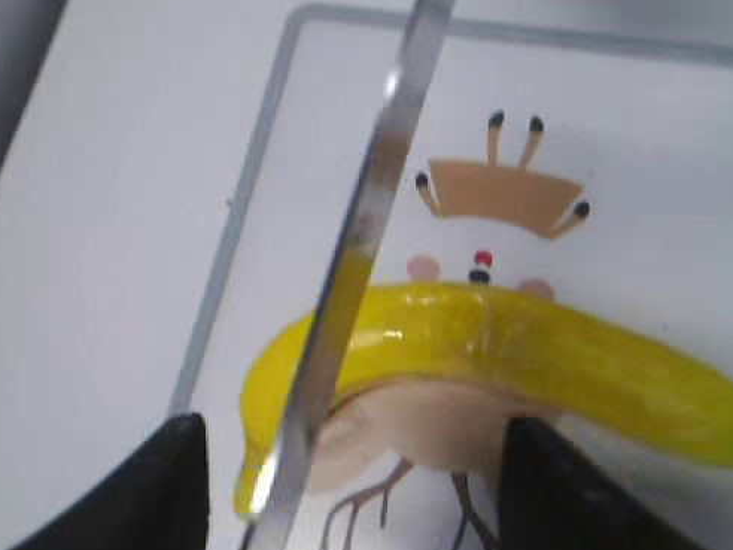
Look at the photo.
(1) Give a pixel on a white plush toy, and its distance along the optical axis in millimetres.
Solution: No white plush toy in this image.
